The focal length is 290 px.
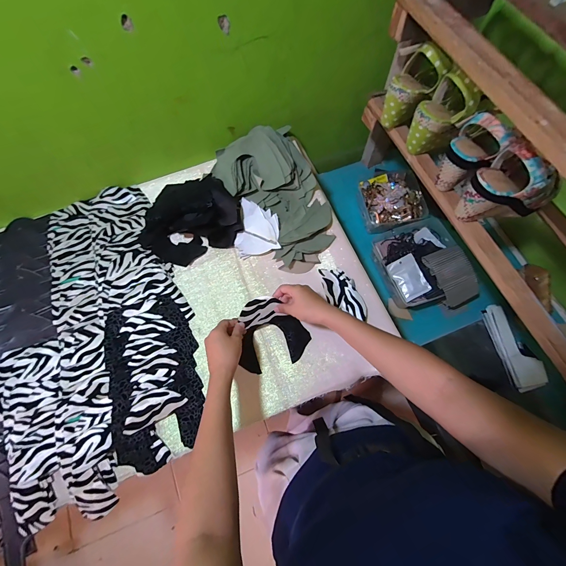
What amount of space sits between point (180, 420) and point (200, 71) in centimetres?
65.0

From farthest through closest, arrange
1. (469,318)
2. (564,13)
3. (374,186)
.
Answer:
(374,186) → (469,318) → (564,13)

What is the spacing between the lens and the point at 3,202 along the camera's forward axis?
2.086ft

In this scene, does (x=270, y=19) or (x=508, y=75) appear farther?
(x=270, y=19)

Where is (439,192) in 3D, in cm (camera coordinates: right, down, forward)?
(30.0, -17.4, 54.8)

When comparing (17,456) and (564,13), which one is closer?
(564,13)

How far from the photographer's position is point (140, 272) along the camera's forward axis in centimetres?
61.8

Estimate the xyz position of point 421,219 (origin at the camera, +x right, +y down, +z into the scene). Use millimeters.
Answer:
(369, -168, 759)

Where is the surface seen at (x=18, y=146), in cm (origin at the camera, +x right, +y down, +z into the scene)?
(-50.9, -26.3, 55.0)

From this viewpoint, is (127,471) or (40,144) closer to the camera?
(127,471)

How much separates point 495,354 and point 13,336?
1.040 m

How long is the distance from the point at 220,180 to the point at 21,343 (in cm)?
52.0

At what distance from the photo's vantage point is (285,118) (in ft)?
2.287

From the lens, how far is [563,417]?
0.602 meters

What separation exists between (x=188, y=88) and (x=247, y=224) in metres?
0.281

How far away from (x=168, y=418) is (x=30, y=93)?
616 mm

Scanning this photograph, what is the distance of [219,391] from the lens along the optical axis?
1.359 ft

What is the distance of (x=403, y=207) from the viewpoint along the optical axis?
0.747 m

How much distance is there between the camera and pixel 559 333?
45.5 centimetres

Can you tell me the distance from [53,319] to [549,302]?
1139mm

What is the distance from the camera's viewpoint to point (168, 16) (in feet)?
1.505

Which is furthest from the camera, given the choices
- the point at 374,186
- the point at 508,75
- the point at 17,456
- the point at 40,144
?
the point at 374,186

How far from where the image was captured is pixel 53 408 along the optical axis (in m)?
0.521
